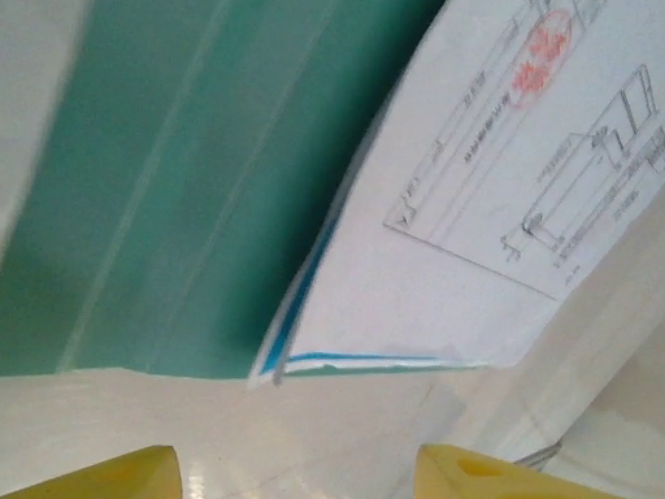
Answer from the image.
**Question:** If the camera had to dodge the line drawing at (566, 0), which way should it dodge, right or left?
**Answer:** left

**Question:** If the gripper moved right, as seen from its wrist camera, would that carry it toward the line drawing at (566, 0)?
**Answer:** yes

